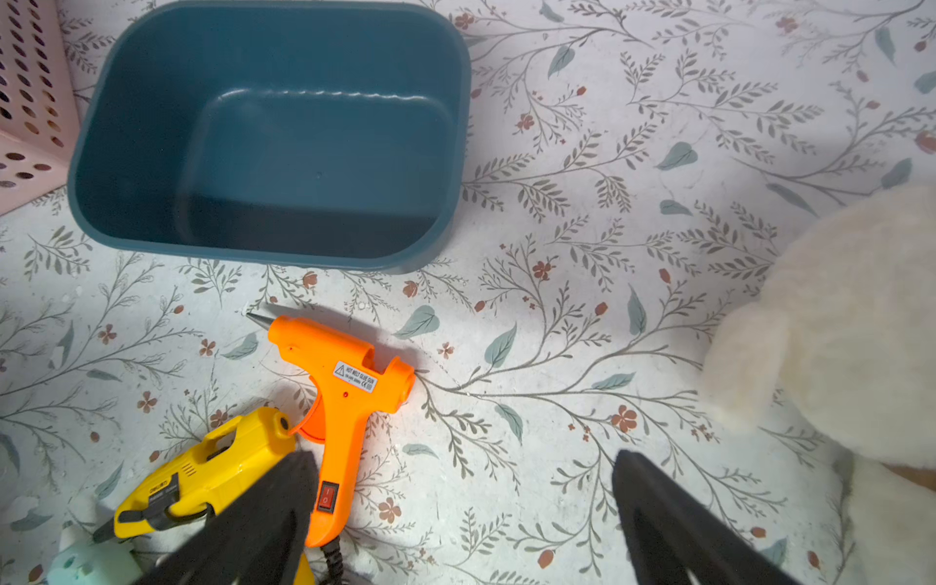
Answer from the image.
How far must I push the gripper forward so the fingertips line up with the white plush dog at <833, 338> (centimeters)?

6.3 cm

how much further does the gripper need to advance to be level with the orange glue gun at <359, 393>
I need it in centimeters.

9.5 cm

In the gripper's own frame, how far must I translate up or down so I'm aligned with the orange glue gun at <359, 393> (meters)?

down 0.062 m

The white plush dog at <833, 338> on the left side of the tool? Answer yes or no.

no

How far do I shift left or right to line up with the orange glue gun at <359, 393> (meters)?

left 0.068 m

